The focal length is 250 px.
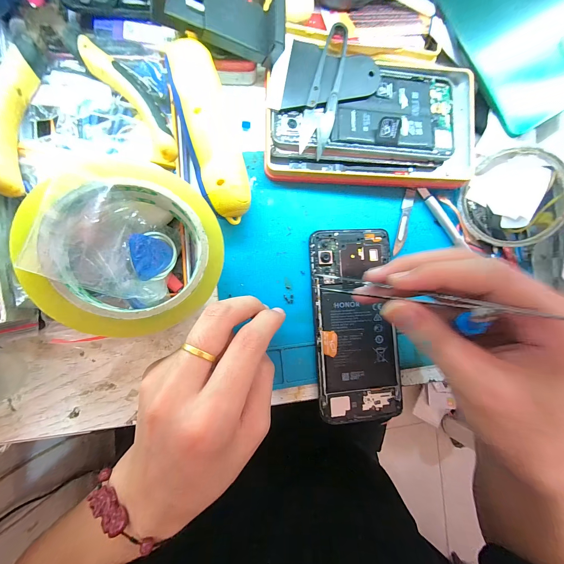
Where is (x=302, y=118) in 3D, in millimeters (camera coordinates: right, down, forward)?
(16, -130, 201)

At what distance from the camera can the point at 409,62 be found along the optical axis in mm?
221

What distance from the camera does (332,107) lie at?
0.653 feet

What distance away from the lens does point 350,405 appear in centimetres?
20.4

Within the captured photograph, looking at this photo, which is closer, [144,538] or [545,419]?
[545,419]

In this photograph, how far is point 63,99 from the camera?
0.17 m

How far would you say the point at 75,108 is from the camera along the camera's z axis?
173 mm

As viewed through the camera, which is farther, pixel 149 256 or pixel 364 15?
pixel 364 15

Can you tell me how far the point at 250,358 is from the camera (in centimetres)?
14.0

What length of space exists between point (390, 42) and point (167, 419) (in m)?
0.33

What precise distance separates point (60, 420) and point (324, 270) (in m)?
0.22

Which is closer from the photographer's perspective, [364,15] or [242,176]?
[242,176]

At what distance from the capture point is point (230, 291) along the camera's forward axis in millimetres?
203

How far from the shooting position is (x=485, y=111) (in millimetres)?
221

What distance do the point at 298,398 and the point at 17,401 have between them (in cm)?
20.3

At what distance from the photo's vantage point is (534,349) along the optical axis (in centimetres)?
12.2

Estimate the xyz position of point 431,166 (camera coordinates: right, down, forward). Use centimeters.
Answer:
(13.1, -10.1, 22.1)

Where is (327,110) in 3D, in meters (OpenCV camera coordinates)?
(0.036, -0.135, 0.199)

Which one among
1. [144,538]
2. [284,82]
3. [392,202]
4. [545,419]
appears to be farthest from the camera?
[392,202]

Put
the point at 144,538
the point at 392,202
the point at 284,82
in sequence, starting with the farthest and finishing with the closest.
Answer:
the point at 392,202, the point at 284,82, the point at 144,538

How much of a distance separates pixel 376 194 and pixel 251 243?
0.392 ft

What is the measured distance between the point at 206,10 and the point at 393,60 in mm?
157

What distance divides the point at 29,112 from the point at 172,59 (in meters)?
0.10
